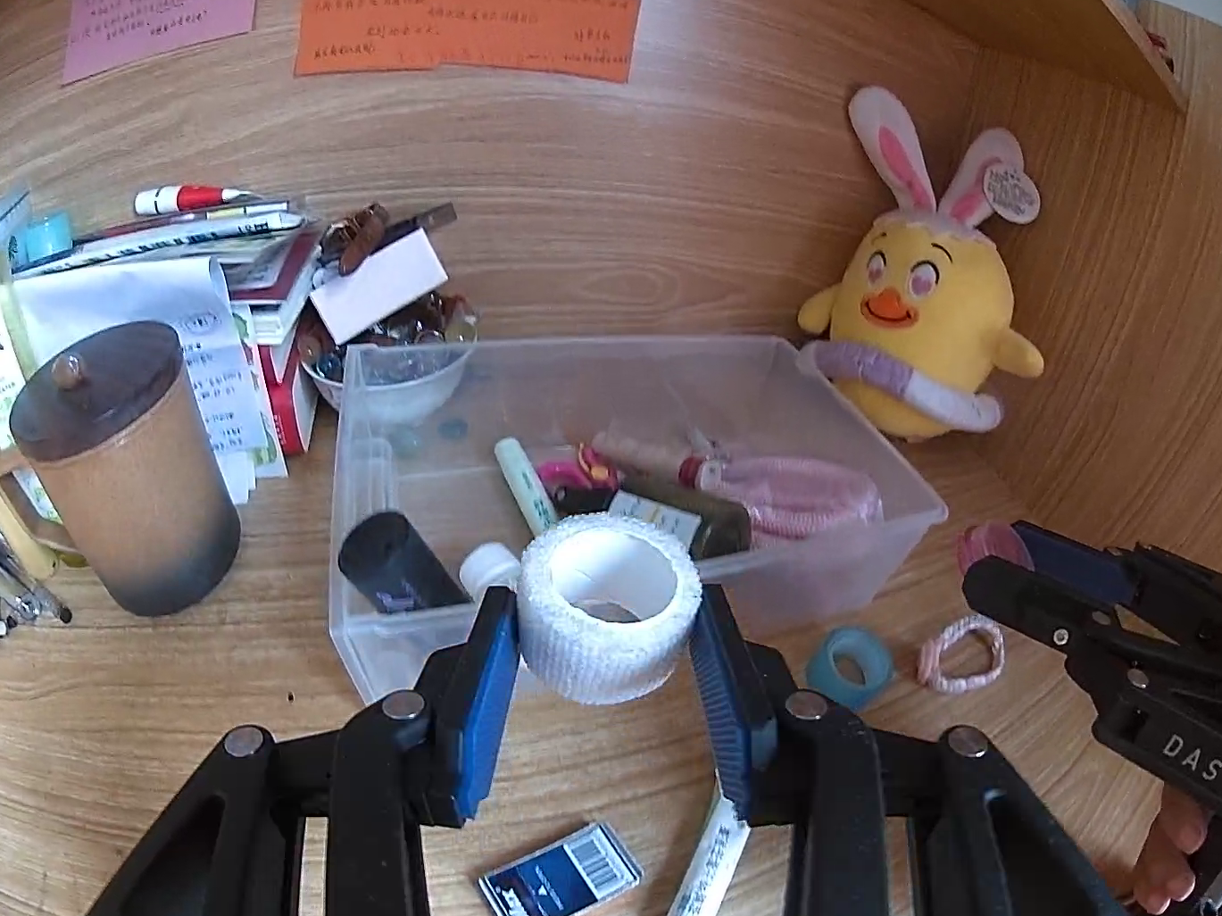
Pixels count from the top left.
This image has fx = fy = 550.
If a person described the white bandage roll as being to the left of the brown mug here, did they make an error?
yes

If the picture were mirrored top-to-bottom, would the brown mug then sit nearer the bottom edge than the white bandage roll?
yes

Suppose the brown mug stays put and the white bandage roll gets nudged away from it. Seen from the camera, does the white bandage roll slide left or right?
right

If a banner gradually covered the image from the top down, which of the brown mug or the white bandage roll would be hidden first?
the brown mug

